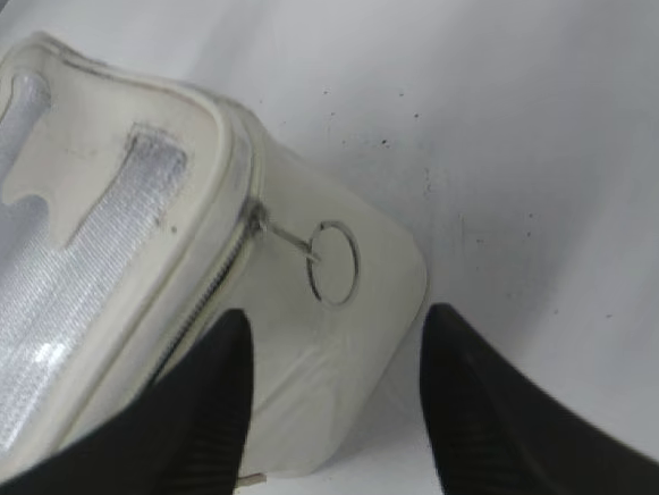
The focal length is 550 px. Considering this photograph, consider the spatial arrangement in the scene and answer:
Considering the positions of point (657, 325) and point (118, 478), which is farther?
point (657, 325)

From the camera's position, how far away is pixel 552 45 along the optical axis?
0.789 feet

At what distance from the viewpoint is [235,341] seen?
10.5cm

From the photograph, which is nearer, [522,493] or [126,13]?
[522,493]

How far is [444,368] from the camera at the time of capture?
0.100 m

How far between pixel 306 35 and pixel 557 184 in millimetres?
181

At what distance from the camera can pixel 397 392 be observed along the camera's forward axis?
23.6cm

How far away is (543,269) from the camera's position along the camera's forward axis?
0.707ft

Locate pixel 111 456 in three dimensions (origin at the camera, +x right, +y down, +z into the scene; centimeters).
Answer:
(-2.7, 2.6, 7.0)

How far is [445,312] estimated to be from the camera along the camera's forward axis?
0.371 feet

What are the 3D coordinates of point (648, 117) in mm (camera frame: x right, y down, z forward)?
(122, -50, 210)

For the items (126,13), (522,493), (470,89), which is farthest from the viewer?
(126,13)

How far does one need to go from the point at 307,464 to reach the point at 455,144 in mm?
154

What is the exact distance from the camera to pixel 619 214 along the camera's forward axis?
8.09 inches

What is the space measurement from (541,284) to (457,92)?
0.331 feet

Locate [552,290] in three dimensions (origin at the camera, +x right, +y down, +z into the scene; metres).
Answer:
(0.085, 0.016, 0.211)

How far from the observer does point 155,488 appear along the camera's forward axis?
64mm

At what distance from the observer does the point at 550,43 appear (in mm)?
242

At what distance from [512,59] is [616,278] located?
0.110 meters

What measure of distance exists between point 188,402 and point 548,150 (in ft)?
0.633

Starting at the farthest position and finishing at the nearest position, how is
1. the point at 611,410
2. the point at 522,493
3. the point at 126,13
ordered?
the point at 126,13 > the point at 611,410 > the point at 522,493

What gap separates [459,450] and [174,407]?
0.153 ft
